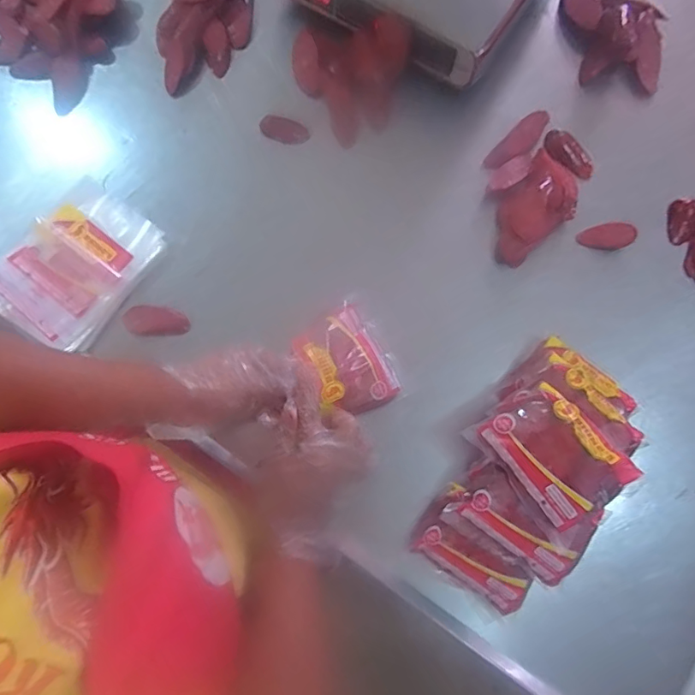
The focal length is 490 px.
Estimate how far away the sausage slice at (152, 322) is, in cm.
65.2
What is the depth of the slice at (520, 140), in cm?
68.5
